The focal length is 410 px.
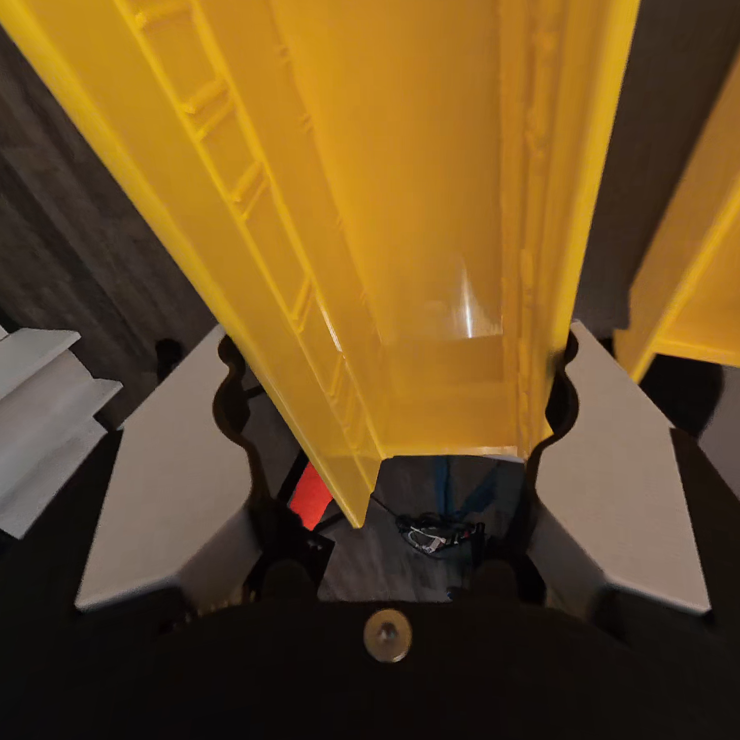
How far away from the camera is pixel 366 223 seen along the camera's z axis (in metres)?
0.202

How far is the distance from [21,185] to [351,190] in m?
1.865

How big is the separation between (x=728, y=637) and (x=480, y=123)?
0.559 ft

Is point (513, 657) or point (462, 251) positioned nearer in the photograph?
point (513, 657)

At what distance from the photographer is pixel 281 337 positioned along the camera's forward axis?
0.147 meters

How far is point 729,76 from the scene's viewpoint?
196mm

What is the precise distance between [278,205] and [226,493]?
106 mm

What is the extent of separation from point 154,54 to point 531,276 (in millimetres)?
117

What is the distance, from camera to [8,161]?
1.435 m

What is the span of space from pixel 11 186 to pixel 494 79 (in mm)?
1966

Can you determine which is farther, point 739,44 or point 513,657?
point 739,44

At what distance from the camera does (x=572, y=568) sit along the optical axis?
63 millimetres

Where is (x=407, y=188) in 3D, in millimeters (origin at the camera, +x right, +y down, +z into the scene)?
(18, -85, 186)

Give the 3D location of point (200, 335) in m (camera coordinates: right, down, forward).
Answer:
(-0.711, -0.153, 1.794)

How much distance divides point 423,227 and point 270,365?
0.353 feet

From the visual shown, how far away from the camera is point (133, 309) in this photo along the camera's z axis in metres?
1.811

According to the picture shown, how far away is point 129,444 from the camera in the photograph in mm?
87

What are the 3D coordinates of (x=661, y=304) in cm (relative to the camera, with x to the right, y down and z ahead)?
(15.8, -3.6, 20.8)

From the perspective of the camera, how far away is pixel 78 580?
0.065m

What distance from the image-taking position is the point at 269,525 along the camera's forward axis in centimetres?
8.4
